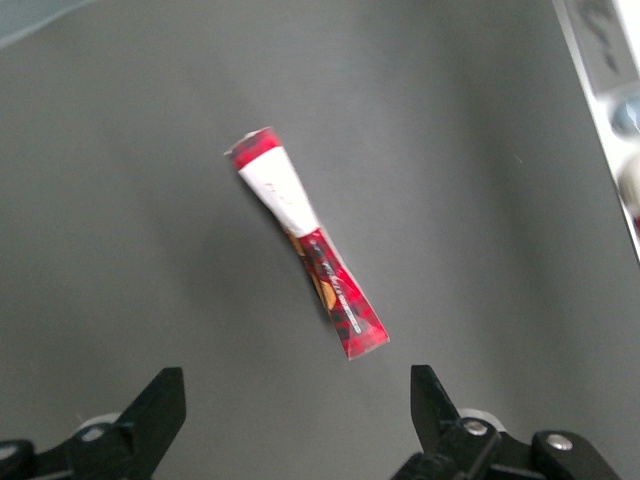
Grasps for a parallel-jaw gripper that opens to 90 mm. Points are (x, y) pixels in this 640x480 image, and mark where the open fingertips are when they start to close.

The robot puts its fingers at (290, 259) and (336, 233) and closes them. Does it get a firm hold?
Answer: Yes

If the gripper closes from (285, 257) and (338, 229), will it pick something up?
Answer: Yes

